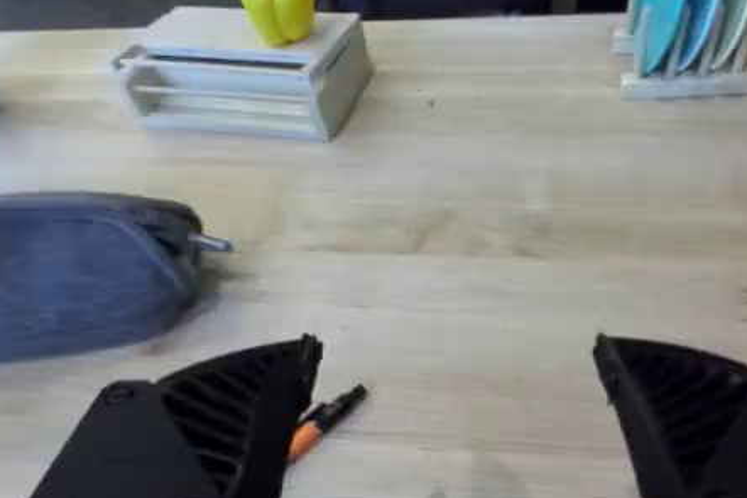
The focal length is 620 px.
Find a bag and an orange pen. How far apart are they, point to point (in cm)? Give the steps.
Bag: at (41, 272), depth ≈ 36.9 cm
Orange pen: at (323, 416), depth ≈ 34.8 cm
Gap across the image ≈ 19.1 cm
Depth gap = 36.9 − 34.8 = 2.1 cm
Straight-line distance = √(gap across the image² + depth gap²) = √(19.1² + 2.1²) = 19.2 cm
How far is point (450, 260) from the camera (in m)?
0.418
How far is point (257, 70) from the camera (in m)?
0.508
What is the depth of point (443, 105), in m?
0.525
